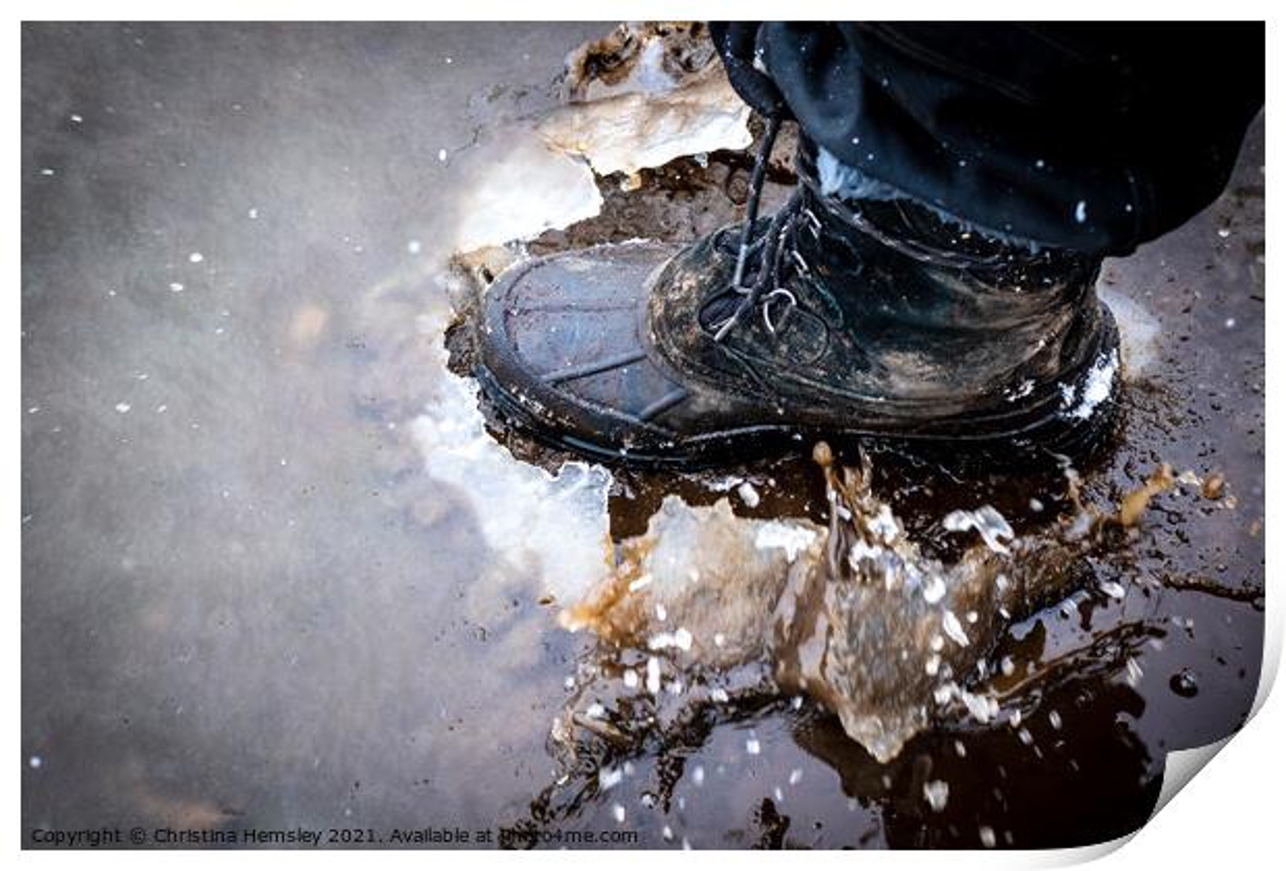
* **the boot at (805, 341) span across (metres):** 0.144
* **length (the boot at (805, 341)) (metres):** 0.306
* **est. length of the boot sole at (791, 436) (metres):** 0.306
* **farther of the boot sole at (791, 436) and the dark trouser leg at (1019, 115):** boot sole
